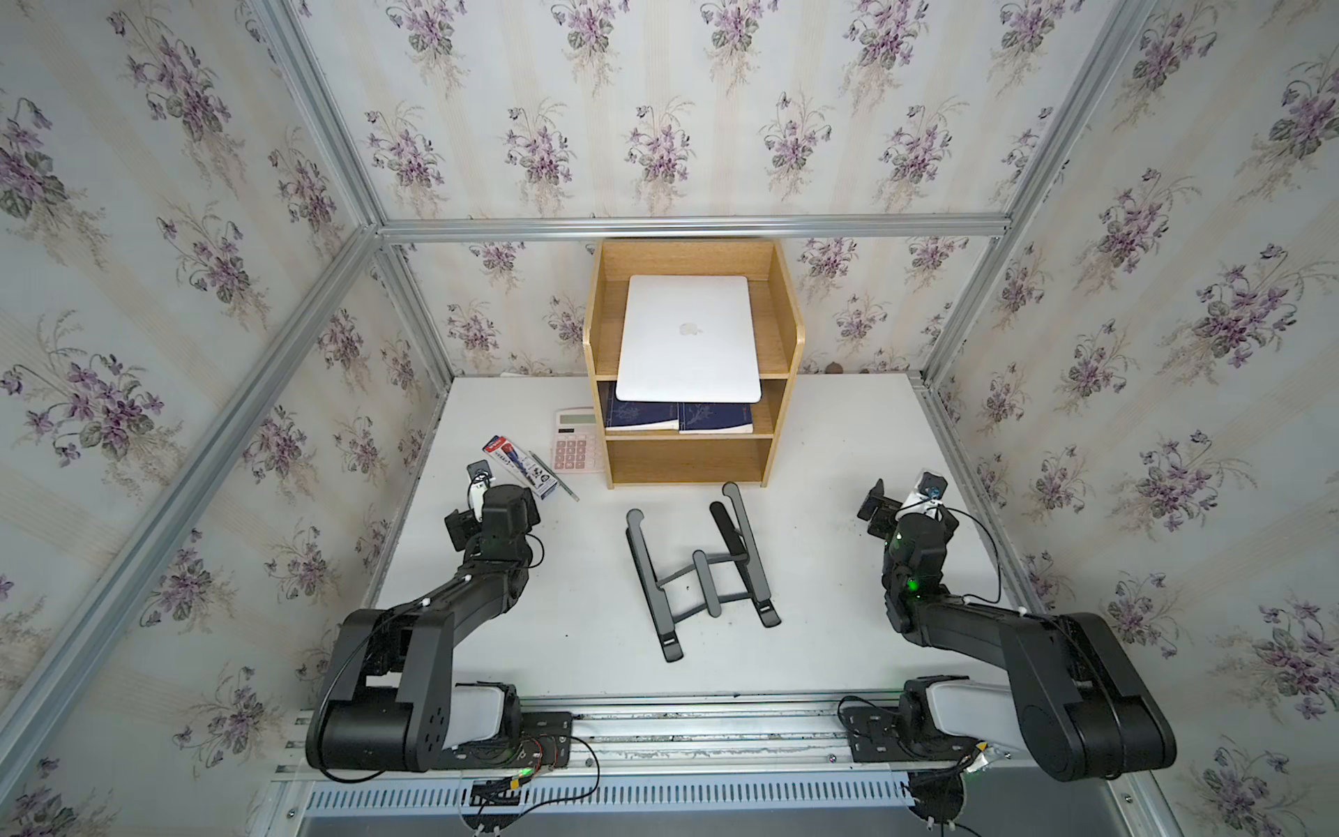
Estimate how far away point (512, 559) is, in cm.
71.0
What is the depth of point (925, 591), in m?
0.705
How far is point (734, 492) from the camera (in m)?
0.887
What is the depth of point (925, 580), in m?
0.697
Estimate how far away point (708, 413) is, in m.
0.920
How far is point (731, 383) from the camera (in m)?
0.752
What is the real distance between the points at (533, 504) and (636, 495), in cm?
22.1
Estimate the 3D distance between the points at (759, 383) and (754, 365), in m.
0.041
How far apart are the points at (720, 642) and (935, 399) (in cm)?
81.8
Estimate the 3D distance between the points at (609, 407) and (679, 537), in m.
0.276
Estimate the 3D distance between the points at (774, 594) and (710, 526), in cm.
17.0
